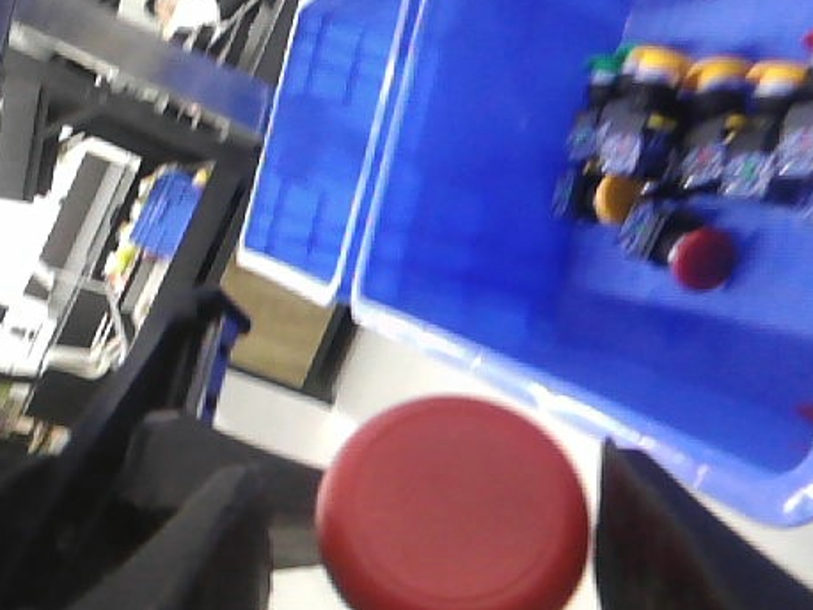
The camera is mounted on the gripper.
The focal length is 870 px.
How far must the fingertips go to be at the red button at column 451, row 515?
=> 0.9 centimetres
